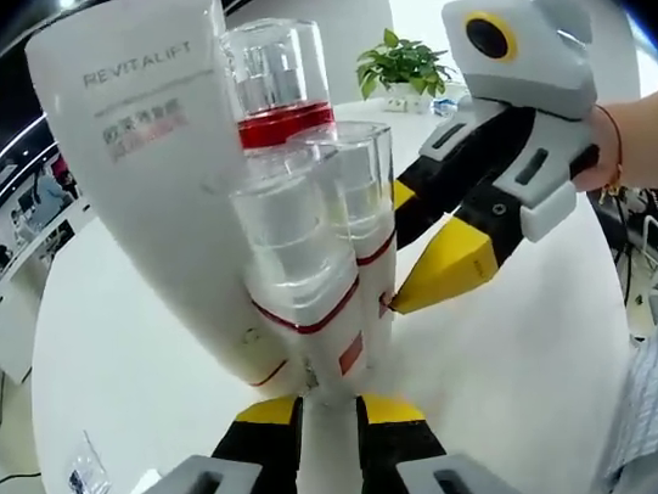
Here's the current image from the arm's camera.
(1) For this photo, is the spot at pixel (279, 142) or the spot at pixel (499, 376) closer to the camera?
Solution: The spot at pixel (279, 142).
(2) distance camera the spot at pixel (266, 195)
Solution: 0.055 m.
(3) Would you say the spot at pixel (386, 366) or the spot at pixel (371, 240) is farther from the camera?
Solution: The spot at pixel (386, 366).
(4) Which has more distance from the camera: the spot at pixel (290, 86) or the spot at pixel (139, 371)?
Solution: The spot at pixel (139, 371).
